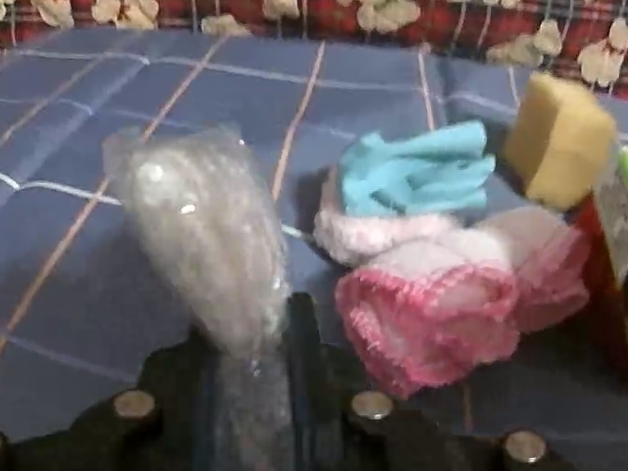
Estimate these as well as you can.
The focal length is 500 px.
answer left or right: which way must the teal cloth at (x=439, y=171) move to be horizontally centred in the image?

Left.

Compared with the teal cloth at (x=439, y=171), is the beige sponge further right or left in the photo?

Right.

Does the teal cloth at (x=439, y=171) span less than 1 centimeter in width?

No.

